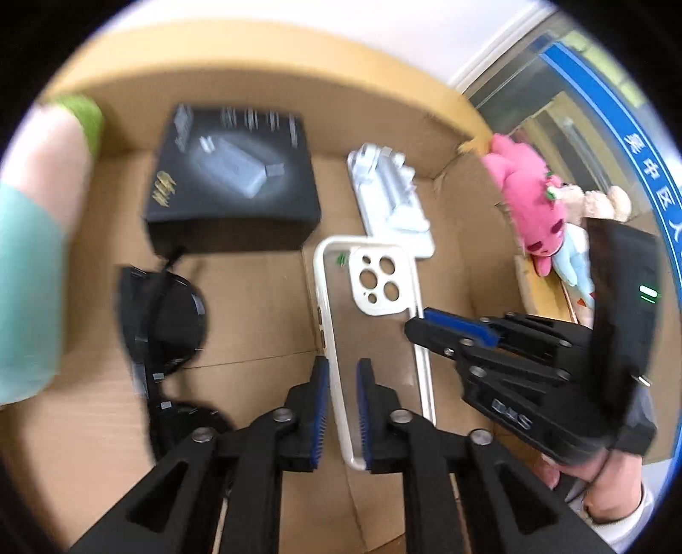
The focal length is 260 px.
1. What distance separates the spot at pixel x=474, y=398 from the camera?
98 millimeters
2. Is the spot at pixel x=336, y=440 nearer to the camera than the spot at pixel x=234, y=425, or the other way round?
The spot at pixel x=234, y=425
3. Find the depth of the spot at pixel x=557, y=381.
90 millimeters
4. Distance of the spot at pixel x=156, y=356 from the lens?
106 millimeters
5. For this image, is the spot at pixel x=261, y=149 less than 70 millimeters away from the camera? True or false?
False
